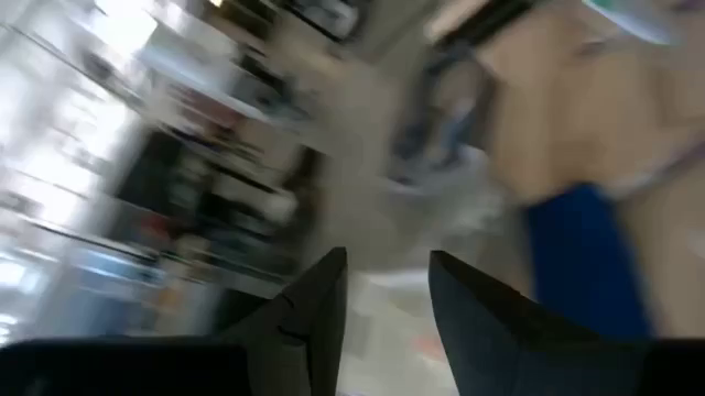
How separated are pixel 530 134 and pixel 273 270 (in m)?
3.003

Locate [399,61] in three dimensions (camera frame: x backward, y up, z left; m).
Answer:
(-2.923, 1.154, -0.359)

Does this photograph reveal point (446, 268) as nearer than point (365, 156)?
Yes

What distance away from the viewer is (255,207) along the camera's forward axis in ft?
11.183

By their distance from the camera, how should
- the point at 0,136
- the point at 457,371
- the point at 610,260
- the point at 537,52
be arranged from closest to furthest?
the point at 457,371
the point at 610,260
the point at 537,52
the point at 0,136

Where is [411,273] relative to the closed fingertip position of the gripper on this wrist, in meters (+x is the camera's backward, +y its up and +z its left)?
(-0.287, -0.061, -0.052)

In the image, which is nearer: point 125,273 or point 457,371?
point 457,371

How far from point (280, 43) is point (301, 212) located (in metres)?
2.576

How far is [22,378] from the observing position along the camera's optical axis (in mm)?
36

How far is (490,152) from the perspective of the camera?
481 millimetres

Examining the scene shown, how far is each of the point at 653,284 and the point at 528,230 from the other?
0.122 meters

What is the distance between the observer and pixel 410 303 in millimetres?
464

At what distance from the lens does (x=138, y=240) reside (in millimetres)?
2954

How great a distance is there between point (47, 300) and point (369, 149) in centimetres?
293.4

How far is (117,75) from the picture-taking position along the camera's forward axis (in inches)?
142.26

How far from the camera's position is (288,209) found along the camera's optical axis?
11.307ft

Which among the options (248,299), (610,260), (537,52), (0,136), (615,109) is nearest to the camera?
(610,260)

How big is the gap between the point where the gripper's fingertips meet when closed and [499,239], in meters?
0.286

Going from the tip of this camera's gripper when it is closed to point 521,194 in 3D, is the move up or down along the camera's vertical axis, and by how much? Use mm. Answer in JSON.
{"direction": "up", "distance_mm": 27}

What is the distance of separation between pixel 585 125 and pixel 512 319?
39.7 centimetres

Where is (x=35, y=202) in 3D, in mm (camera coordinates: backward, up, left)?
(-3064, -14, 2778)

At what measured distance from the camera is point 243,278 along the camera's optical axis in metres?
3.181

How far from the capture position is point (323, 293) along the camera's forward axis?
0.248 ft

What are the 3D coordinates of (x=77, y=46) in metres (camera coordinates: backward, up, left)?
(-3.448, 1.514, 2.717)

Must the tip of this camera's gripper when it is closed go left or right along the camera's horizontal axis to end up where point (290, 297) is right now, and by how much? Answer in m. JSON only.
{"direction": "left", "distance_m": 0.023}

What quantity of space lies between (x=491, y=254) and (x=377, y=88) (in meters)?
2.948

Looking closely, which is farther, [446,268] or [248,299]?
[248,299]
